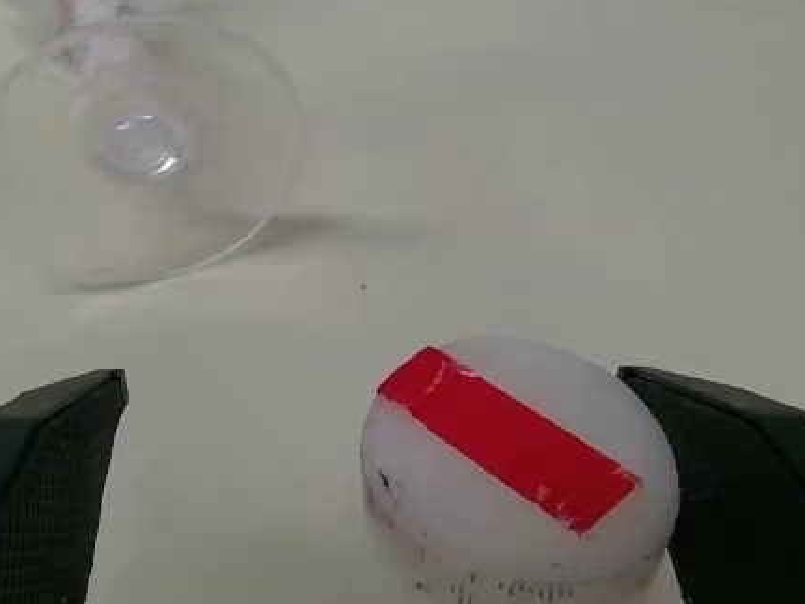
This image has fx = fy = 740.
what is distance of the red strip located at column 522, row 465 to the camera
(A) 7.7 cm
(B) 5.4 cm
A
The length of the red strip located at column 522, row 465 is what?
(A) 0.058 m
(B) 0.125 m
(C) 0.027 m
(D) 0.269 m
C
